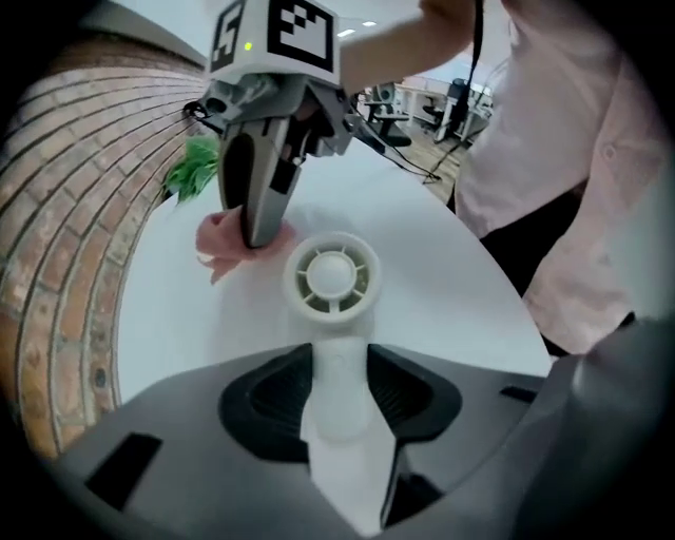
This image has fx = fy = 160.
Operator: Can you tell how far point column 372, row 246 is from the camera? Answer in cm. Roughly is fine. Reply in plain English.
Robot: The camera is separated from point column 372, row 246 by 17 cm.
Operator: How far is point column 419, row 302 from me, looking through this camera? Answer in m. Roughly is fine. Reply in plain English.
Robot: The depth of point column 419, row 302 is 0.13 m.
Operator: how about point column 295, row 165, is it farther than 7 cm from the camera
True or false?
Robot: true
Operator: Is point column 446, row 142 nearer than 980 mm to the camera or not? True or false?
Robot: false
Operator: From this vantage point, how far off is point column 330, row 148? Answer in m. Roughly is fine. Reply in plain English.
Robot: In this image, the depth of point column 330, row 148 is roughly 0.13 m.
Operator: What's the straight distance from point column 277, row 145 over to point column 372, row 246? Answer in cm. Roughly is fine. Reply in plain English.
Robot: A straight line from point column 277, row 145 to point column 372, row 246 would be 12 cm long.
